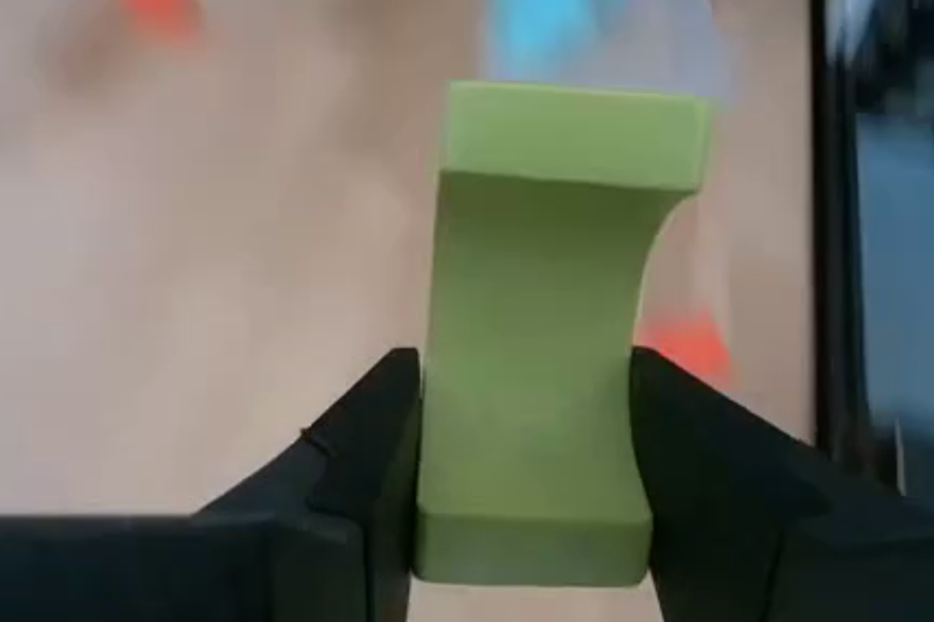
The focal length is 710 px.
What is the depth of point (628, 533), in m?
0.097
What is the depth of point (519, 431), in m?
0.102
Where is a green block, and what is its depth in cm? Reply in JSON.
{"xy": [573, 164], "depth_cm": 9.4}
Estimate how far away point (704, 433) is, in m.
0.076
